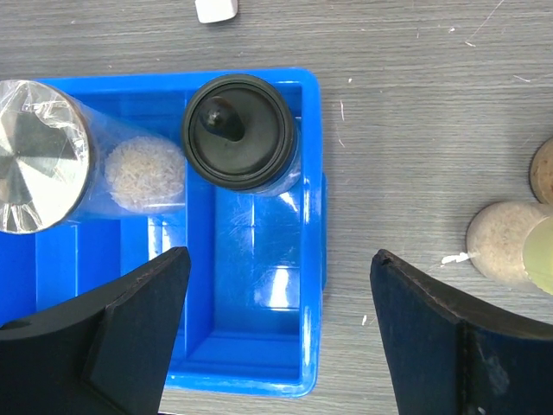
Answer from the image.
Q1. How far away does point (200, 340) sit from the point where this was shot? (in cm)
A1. 28.8cm.

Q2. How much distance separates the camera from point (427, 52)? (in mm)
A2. Around 293mm.

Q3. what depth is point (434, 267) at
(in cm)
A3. Its depth is about 29.4cm.

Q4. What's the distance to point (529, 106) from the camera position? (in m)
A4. Roughly 0.283m from the viewpoint.

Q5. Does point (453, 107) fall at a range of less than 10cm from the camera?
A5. no

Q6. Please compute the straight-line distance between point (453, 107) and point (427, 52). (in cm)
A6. ~4.9cm

